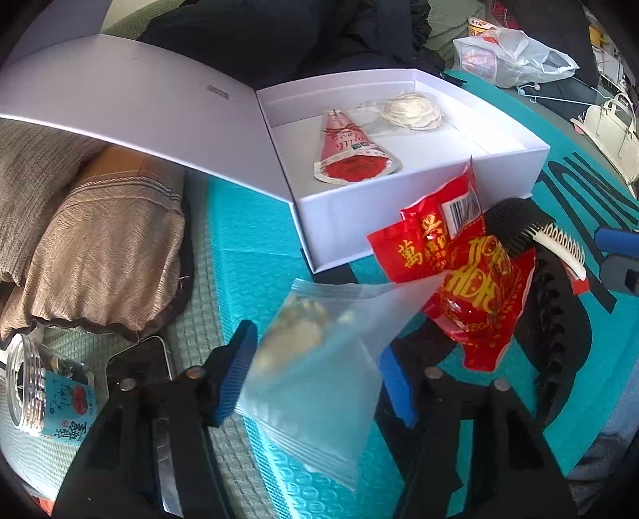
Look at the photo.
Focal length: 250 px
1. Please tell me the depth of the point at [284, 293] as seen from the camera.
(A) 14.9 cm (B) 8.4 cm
A
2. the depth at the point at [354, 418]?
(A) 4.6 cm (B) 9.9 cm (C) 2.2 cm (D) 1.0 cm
B
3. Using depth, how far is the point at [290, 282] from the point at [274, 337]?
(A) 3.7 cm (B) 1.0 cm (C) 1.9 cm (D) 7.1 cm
A
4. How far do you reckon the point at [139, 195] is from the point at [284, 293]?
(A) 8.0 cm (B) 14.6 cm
B
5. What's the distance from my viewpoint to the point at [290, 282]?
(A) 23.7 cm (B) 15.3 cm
B
